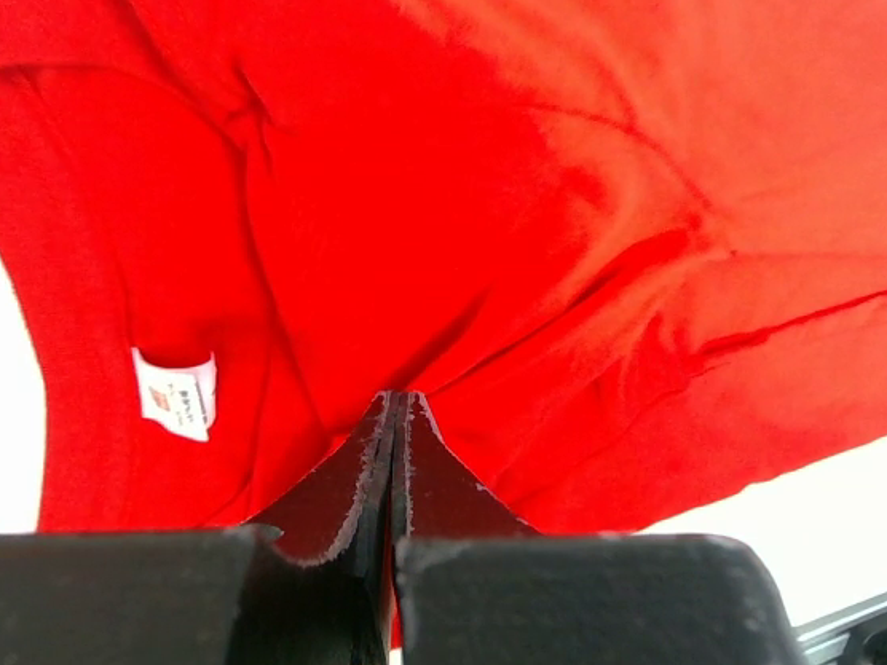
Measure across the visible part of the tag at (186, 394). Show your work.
True span ≈ 2.2 cm
Edge pixels: (139, 393), (214, 396)
Apparent span = √((214 − 139)² + (396 − 393)²) = 75 px
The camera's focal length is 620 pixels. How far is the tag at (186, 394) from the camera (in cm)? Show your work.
Depth = focal length × true span / apparent span = 620 × 2.2 / 75 = 18.2 cm
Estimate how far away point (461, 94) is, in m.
0.175
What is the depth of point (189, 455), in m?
0.191
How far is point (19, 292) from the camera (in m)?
0.157
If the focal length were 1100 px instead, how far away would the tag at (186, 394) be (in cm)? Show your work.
Depth = focal length × true span / apparent span = 1100 × 2.2 / 75 = 32.3 cm
